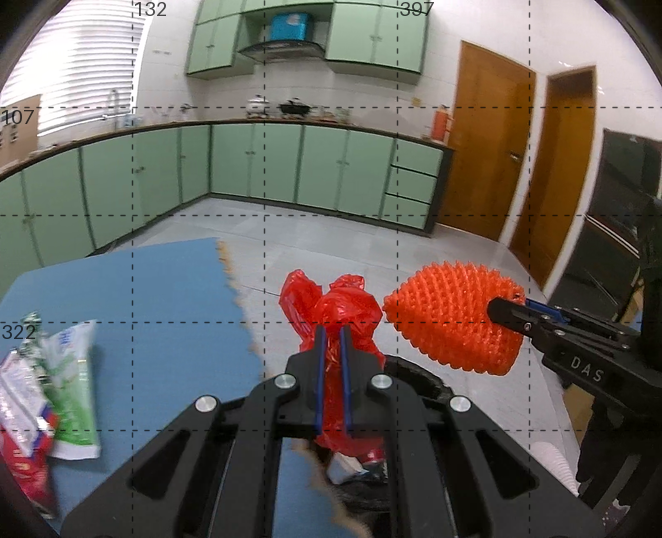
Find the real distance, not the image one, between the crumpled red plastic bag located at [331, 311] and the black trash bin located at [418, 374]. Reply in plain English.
The estimated distance from the black trash bin located at [418, 374] to the crumpled red plastic bag located at [331, 311] is 450 mm.
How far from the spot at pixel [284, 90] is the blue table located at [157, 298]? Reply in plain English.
Measured in 3D, the distance from the blue table located at [157, 298] to the spot at pixel [284, 90] is 2637 mm.
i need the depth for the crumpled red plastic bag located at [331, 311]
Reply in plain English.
The crumpled red plastic bag located at [331, 311] lies at roughly 122 mm from the camera.
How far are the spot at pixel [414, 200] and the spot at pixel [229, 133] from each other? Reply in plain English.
distance from the spot at pixel [414, 200] to the spot at pixel [229, 133] is roughly 1717 mm
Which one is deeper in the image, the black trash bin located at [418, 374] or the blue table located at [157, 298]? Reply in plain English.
Comparing the black trash bin located at [418, 374] and the blue table located at [157, 298], the more distant object is the black trash bin.
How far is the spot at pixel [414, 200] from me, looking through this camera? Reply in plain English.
The image puts the spot at pixel [414, 200] at a depth of 1893 mm.
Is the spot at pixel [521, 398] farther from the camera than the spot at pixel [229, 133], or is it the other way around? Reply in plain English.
For the spot at pixel [521, 398] versus the spot at pixel [229, 133], the deeper object is the spot at pixel [229, 133].
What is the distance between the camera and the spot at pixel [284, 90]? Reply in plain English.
The distance between the lens and the spot at pixel [284, 90] is 2092 mm.
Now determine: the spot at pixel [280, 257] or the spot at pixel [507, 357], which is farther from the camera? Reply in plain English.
Checking the spot at pixel [280, 257] against the spot at pixel [507, 357], the farther from the camera turns out to be the spot at pixel [280, 257].
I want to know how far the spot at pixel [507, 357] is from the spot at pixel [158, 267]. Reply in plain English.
The distance of the spot at pixel [507, 357] from the spot at pixel [158, 267] is about 441 mm.
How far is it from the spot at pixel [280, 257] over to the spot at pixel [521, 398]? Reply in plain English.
A straight line from the spot at pixel [280, 257] to the spot at pixel [521, 398] would be 1415 mm long.
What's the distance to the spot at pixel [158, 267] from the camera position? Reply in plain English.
From the lens, the spot at pixel [158, 267] is about 328 mm away.
